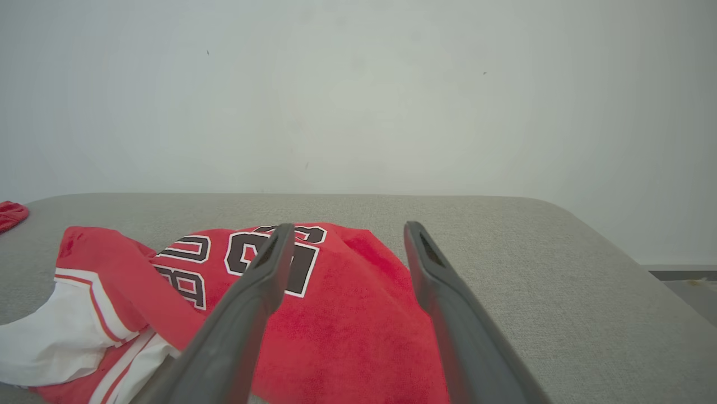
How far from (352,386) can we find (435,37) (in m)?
0.62

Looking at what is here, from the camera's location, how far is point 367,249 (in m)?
0.28

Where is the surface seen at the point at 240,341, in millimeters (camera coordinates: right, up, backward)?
(-28, -28, -64)

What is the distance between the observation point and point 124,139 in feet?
2.16

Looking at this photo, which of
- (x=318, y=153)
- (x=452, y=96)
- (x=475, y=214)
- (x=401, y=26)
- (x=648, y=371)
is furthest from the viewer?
(x=318, y=153)

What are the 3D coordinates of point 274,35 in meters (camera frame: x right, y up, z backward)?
(-0.172, 0.379, -0.545)

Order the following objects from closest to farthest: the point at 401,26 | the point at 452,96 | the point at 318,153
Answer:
1. the point at 401,26
2. the point at 452,96
3. the point at 318,153

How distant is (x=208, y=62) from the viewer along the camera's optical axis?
0.57 meters

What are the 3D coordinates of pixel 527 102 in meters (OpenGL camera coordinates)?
(0.368, 0.262, -0.588)

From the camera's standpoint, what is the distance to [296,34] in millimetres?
543

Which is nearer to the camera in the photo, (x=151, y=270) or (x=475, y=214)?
(x=151, y=270)

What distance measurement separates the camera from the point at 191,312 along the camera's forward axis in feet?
0.65

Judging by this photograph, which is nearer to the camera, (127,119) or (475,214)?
(475,214)

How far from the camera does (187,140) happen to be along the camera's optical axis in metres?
0.65

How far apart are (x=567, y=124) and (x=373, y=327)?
677 millimetres

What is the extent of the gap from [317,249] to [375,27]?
50.6 centimetres

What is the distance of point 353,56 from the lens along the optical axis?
1.835 feet

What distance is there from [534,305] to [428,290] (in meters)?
0.25

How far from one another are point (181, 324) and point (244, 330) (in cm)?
16.7

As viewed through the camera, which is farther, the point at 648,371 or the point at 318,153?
the point at 318,153

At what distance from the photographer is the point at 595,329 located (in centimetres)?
24.5

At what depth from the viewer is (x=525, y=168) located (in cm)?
65.6

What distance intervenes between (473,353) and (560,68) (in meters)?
0.72
